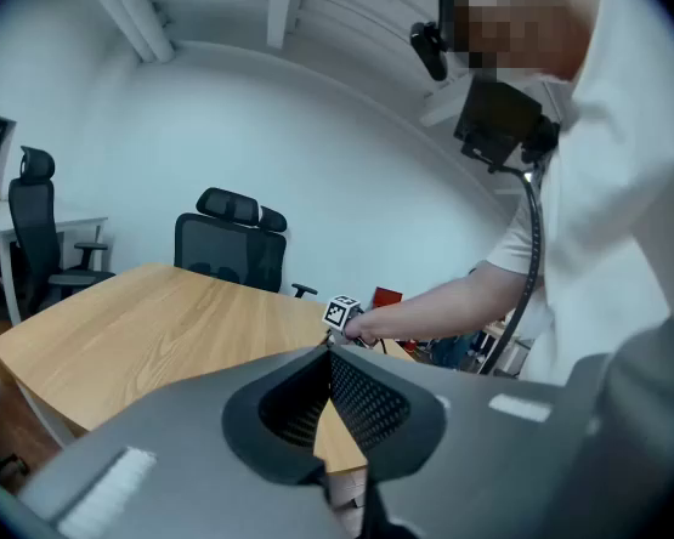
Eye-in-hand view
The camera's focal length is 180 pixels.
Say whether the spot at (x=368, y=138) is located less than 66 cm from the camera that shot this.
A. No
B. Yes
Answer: A
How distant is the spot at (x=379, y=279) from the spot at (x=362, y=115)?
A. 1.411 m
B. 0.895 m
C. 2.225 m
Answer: A
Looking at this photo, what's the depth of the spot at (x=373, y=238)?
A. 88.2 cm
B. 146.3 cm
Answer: B
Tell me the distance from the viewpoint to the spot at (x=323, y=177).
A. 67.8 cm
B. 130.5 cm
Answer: B
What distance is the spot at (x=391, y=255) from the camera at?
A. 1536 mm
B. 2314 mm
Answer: A
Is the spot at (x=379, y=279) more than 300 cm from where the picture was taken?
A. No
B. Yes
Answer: A
